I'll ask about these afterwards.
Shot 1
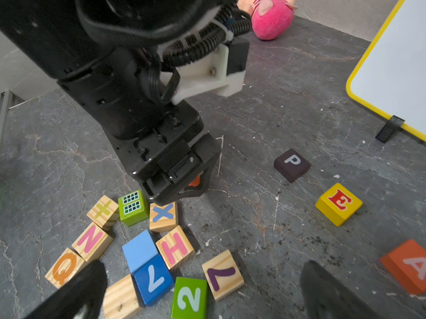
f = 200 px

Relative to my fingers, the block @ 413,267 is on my right.
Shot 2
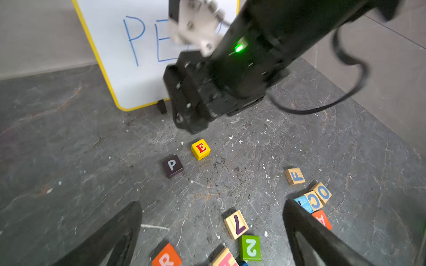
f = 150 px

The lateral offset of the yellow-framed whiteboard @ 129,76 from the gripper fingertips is 158 millimetres to the left.
